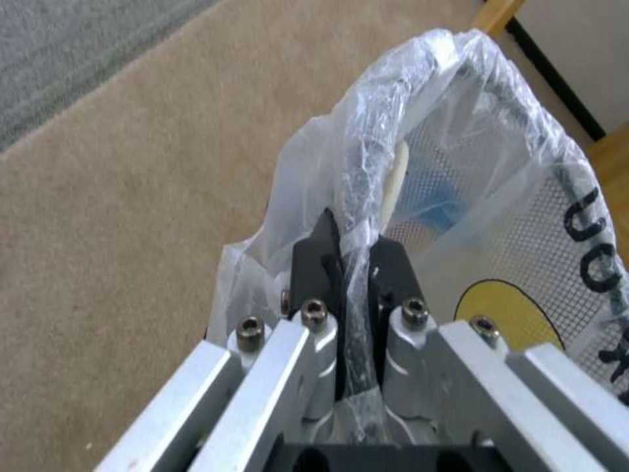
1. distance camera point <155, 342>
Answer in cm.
38.1 cm
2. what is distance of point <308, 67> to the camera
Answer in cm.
67.8 cm
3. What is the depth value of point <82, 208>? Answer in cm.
39.1 cm
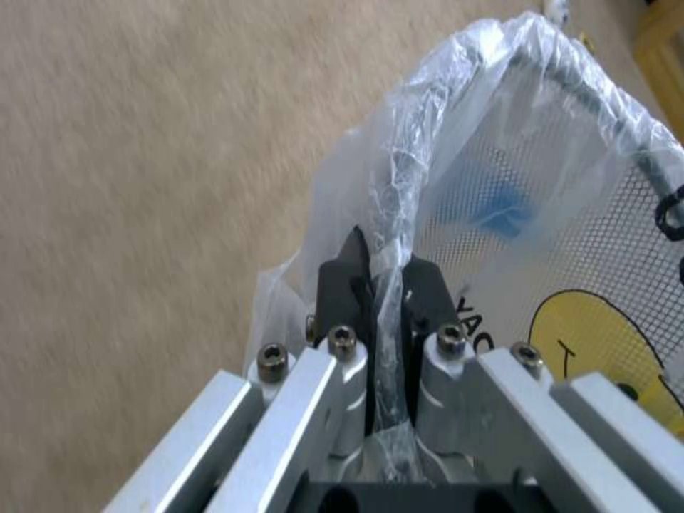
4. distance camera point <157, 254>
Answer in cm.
39.4 cm
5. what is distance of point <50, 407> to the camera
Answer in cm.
32.0 cm
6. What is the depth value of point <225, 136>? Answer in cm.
46.3 cm
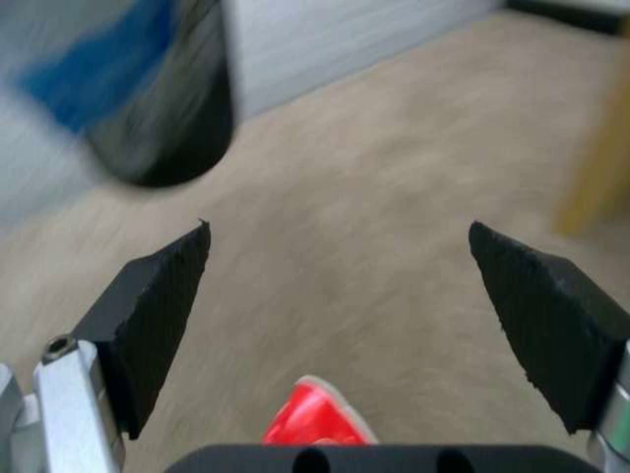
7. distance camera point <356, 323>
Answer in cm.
36.2 cm
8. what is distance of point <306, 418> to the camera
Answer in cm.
25.9 cm
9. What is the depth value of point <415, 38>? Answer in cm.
83.9 cm
